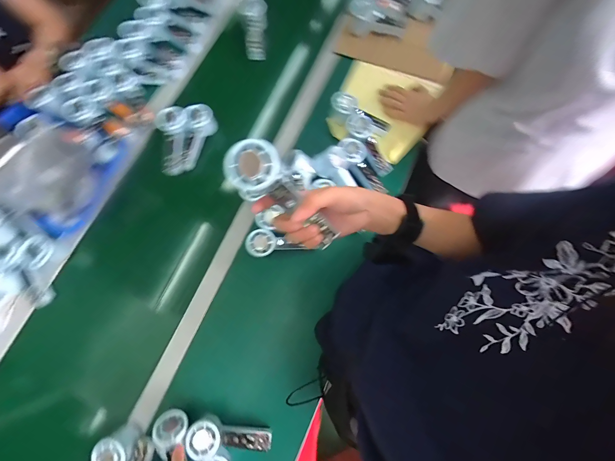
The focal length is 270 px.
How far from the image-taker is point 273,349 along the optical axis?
68.5cm

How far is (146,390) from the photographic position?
571 mm

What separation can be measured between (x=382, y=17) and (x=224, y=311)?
2.903ft

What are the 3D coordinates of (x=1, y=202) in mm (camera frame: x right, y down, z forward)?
(-586, -54, 525)

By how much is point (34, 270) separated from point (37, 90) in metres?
0.424

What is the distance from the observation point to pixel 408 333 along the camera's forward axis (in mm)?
288

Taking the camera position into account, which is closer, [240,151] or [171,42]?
[240,151]

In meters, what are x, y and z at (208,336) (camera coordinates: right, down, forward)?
(-0.240, 0.259, 0.665)

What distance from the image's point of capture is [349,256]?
0.659 m

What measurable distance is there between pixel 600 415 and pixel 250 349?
62.6 centimetres

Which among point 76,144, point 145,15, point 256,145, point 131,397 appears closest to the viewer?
point 256,145

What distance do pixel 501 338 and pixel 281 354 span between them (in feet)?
1.831

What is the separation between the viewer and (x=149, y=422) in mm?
540

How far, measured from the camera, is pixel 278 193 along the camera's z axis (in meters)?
0.313

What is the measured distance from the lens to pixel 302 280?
70.5 centimetres

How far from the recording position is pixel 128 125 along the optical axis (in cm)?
65.8

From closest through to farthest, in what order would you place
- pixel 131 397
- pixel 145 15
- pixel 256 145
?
pixel 256 145, pixel 131 397, pixel 145 15

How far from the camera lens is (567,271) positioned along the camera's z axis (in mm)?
216

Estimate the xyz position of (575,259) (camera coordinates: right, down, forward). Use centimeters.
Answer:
(21.0, 2.3, 21.5)

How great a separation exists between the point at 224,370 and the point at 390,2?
1.042m

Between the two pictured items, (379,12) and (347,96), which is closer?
(347,96)

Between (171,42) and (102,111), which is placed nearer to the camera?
(102,111)

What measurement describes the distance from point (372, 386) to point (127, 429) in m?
0.521
